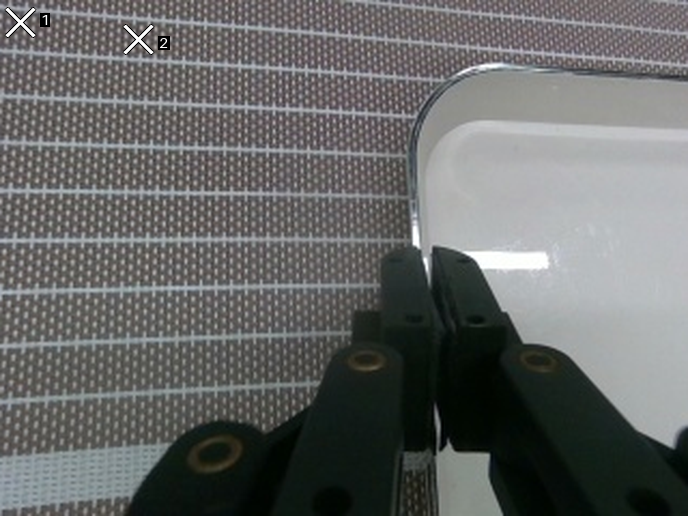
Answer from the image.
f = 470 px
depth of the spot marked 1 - 131 mm.
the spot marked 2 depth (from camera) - 134 mm.
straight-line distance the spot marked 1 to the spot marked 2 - 29 mm.
